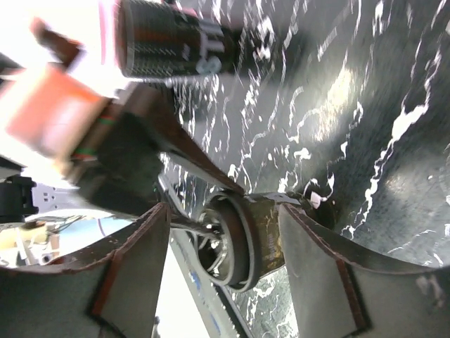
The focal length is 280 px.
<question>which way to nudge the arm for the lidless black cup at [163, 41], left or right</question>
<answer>Left, judging by the image.</answer>
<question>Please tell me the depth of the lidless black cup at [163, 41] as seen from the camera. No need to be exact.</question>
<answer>It's roughly 301 mm from the lens.</answer>
